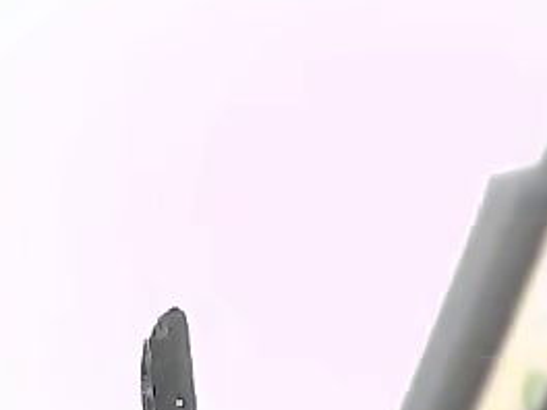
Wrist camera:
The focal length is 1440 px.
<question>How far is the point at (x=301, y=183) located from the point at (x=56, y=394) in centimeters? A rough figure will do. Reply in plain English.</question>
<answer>A string stretched from the point at (x=301, y=183) to the point at (x=56, y=394) would measure 11 centimeters.</answer>
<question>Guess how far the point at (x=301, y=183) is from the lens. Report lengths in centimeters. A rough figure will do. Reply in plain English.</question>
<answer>Looking through the camera, the point at (x=301, y=183) is about 36 centimeters away.</answer>
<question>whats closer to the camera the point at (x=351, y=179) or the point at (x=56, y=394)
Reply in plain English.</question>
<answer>Of the point at (x=351, y=179) and the point at (x=56, y=394), the one in front from the camera's view is the point at (x=351, y=179).</answer>
